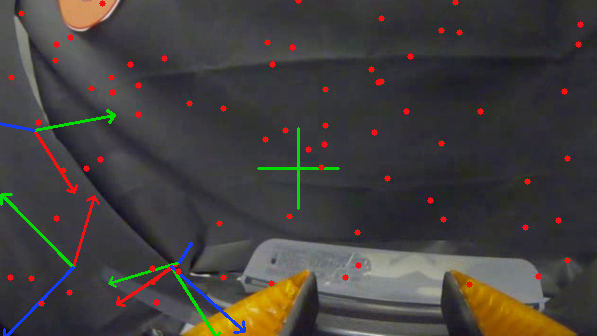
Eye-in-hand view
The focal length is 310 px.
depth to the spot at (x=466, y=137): 19 inches
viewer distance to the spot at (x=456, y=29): 13 inches
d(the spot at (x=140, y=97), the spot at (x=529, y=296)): 29 inches
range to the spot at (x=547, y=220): 23 inches
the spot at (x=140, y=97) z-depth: 23 inches
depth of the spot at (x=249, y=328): 4 inches
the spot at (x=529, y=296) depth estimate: 9 inches
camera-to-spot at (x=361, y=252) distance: 13 inches
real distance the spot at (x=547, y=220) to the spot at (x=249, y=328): 32 inches
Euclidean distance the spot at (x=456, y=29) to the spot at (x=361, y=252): 14 inches
